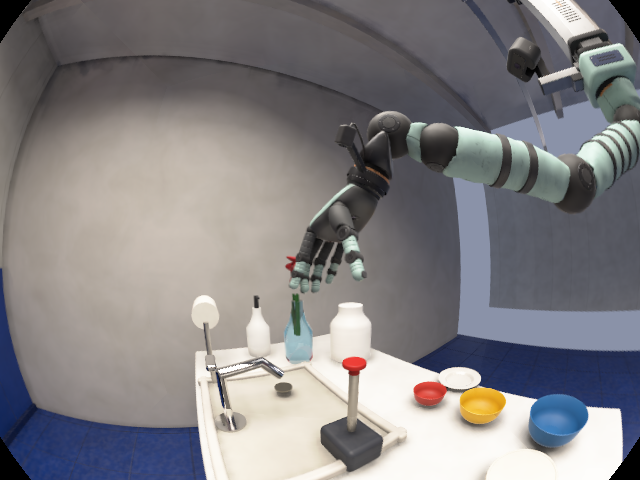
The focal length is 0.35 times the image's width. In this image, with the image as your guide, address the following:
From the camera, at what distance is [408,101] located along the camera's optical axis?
2.121 m

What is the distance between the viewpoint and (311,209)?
180.9cm

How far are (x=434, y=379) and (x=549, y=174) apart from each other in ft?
2.589

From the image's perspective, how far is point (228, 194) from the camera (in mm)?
1488

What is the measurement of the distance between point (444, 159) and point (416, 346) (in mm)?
2744

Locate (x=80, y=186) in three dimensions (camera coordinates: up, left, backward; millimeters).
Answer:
(375, 1677, -909)

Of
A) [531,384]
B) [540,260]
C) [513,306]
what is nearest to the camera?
[531,384]

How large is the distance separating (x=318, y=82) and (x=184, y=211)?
175.2cm

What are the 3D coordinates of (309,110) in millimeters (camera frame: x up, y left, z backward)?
(1208, 98, -1874)

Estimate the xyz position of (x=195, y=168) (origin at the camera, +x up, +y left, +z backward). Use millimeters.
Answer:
(503, 876, -1373)

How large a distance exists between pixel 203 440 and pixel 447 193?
3.617m

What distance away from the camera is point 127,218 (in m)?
1.116

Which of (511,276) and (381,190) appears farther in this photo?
(511,276)

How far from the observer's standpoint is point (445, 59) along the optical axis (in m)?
1.369

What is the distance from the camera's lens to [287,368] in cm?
79.9

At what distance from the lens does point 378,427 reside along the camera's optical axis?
1.443ft

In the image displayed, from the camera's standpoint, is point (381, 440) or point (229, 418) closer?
point (381, 440)

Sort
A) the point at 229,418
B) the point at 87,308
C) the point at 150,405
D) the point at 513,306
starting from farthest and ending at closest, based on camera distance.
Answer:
the point at 513,306, the point at 150,405, the point at 87,308, the point at 229,418

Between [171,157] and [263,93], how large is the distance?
0.967 metres

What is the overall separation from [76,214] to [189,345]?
1.242 metres

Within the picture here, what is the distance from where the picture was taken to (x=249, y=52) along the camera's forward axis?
1.408 m

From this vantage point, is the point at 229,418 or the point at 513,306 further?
the point at 513,306

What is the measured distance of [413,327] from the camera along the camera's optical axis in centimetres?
235.9
